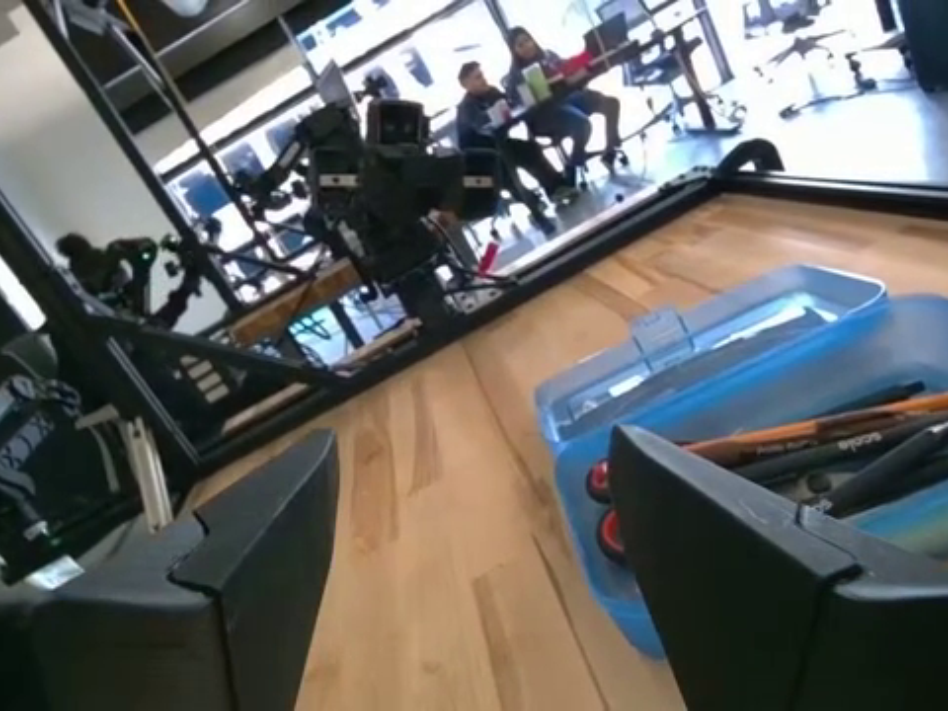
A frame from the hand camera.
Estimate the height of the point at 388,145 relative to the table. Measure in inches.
Around 8.9 inches.

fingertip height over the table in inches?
Around 7.4 inches.

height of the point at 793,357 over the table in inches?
Around 0.9 inches.

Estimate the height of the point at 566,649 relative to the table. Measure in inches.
Around 0.0 inches.

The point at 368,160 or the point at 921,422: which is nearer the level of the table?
The point at 921,422.

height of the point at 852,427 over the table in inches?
Around 0.8 inches.

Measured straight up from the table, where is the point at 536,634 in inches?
Around 0.0 inches.

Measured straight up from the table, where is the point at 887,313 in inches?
Around 1.1 inches.

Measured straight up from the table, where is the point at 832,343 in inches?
Around 0.9 inches.

